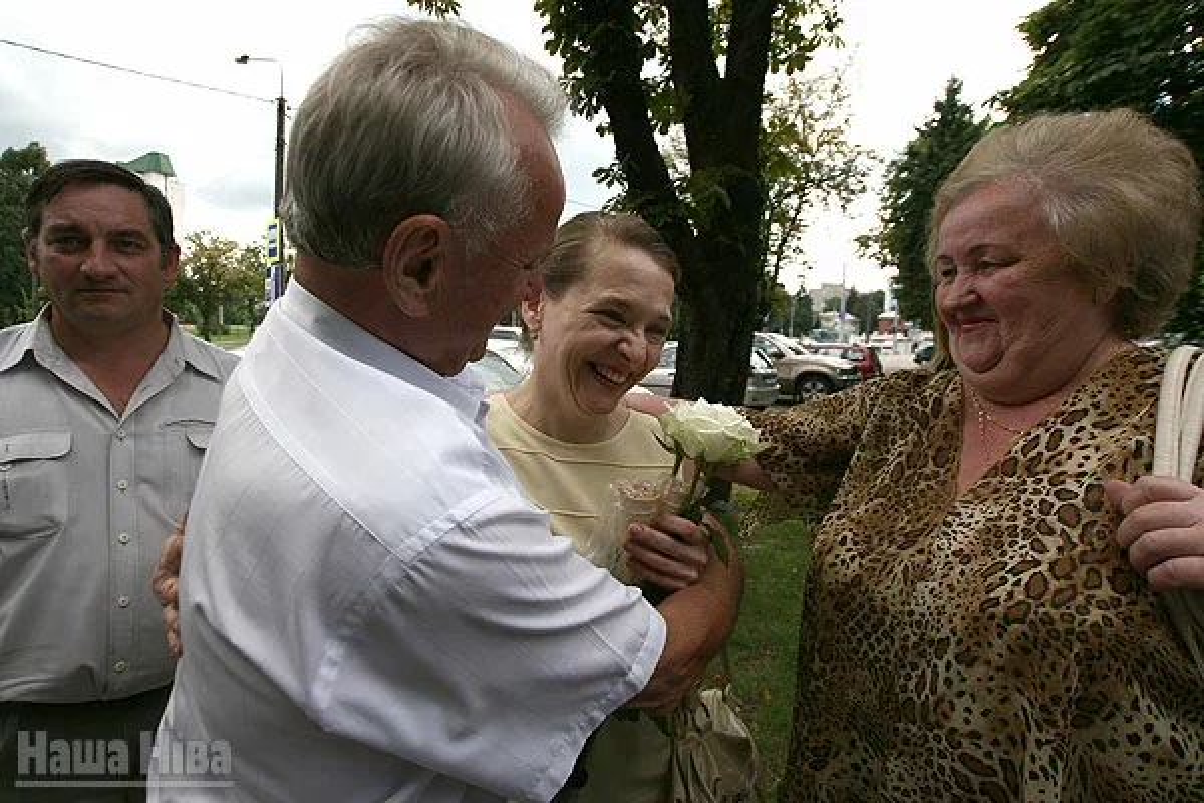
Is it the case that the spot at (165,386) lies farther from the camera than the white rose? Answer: yep
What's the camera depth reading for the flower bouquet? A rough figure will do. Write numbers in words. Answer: eighty-eight centimetres
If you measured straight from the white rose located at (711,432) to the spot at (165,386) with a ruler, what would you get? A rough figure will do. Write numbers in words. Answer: seventy-three centimetres
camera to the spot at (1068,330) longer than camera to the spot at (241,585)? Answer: yep
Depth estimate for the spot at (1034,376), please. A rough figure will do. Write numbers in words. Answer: eighty-seven centimetres
